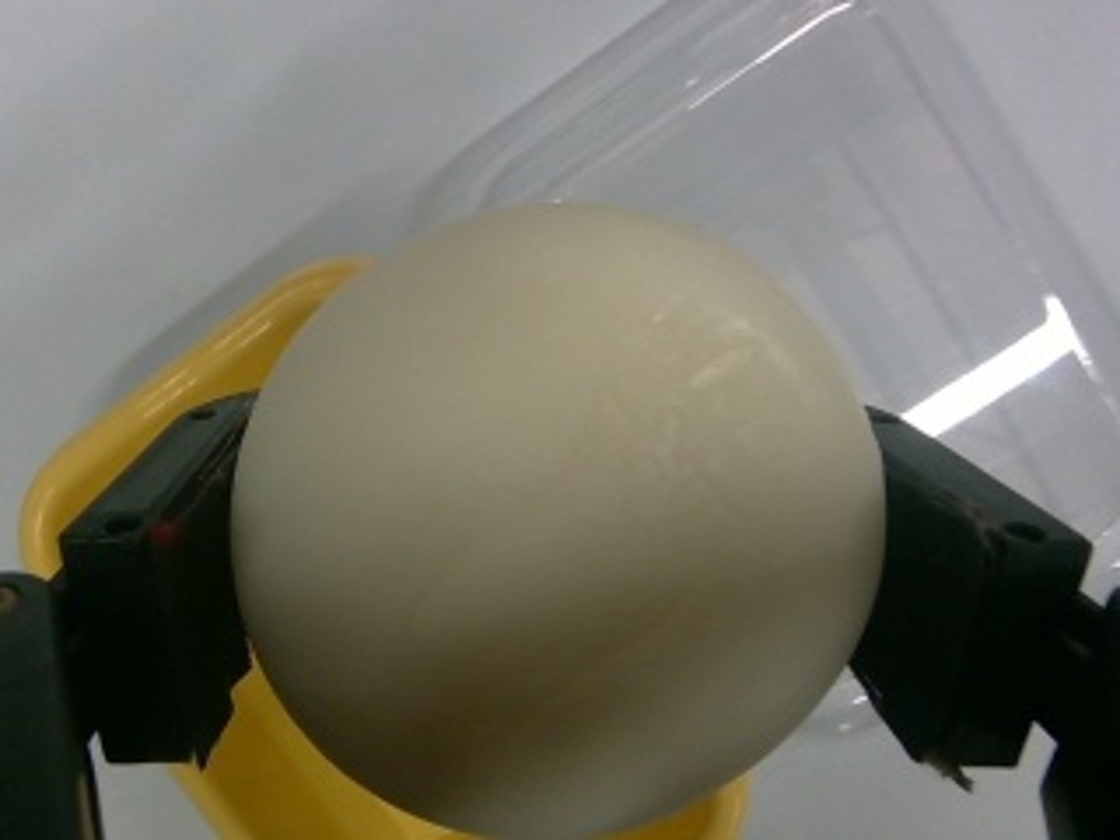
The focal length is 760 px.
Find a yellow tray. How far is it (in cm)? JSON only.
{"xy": [267, 792], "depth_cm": 16.1}
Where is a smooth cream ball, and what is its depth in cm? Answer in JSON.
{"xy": [561, 481], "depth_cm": 7.1}
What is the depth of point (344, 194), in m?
0.16
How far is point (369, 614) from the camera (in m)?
0.07
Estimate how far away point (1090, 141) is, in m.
0.14
